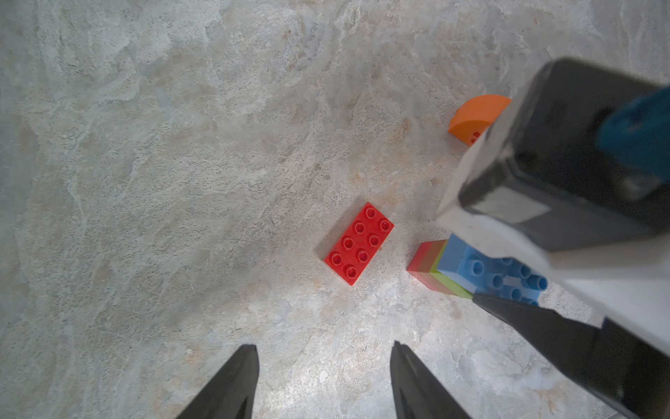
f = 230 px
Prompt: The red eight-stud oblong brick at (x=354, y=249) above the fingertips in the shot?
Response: yes

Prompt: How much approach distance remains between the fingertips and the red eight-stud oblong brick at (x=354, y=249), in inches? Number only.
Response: 4.1

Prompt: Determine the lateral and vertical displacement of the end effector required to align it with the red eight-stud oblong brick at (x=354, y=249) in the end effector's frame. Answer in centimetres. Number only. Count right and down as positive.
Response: (2.4, 2.2)

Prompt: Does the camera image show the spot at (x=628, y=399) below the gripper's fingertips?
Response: yes

